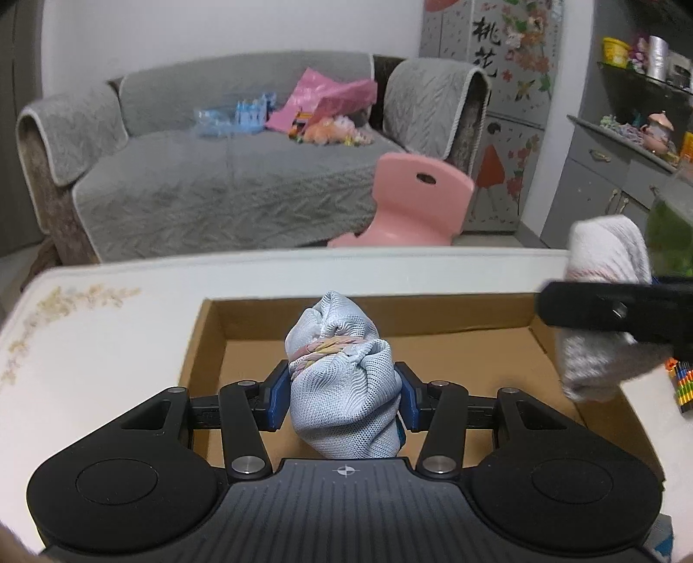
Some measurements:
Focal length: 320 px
farthest of pixel (326, 435) and pixel (435, 52):
Pixel (435, 52).
pixel (270, 529) depth:
4.2 cm.
pixel (163, 206) z distance from camera:
84.4 cm.
camera-to-pixel (524, 289) distance:
36.2 cm.
